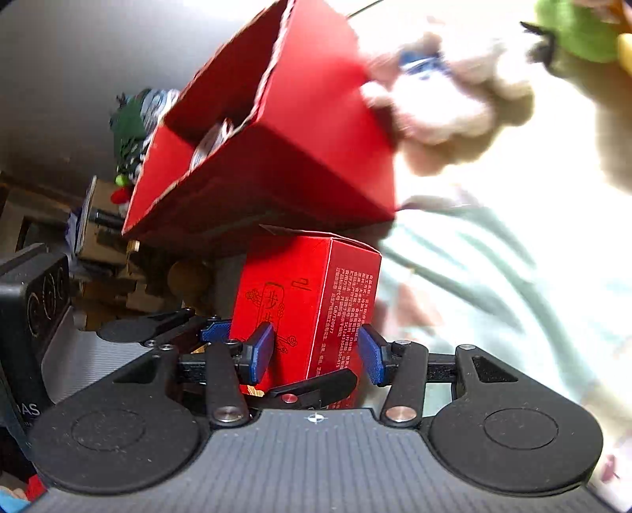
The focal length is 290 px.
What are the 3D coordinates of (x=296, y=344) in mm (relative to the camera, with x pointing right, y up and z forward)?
(-9, -40, 132)

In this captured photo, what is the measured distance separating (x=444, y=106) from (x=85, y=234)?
4.311 feet

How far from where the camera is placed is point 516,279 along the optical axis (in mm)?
137

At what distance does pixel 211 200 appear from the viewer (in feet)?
0.693

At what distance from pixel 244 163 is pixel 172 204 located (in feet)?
0.312

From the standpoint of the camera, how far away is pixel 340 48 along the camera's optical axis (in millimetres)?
204

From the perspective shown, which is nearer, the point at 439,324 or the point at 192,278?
the point at 439,324

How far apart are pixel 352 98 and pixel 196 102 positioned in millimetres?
240

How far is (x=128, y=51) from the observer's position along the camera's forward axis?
22.49 inches

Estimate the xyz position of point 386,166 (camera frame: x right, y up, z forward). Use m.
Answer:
(0.053, 0.068, 0.209)

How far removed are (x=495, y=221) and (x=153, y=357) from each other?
0.601ft

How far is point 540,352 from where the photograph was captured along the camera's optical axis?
0.389 feet

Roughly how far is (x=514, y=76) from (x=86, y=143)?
1.612m

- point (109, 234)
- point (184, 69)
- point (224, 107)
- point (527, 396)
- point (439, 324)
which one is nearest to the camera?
point (527, 396)

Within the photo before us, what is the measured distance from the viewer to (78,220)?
1062 millimetres

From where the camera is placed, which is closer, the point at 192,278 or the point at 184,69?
the point at 192,278

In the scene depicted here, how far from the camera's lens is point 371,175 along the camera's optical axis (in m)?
0.191

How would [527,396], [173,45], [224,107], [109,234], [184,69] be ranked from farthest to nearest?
1. [109,234]
2. [184,69]
3. [173,45]
4. [224,107]
5. [527,396]

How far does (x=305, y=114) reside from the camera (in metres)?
0.154

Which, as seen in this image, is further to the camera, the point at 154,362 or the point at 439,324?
the point at 439,324

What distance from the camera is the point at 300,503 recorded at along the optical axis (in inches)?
1.36

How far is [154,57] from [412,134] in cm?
85.6

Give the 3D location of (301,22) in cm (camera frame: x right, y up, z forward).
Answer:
(-1.1, 18.1, 17.3)
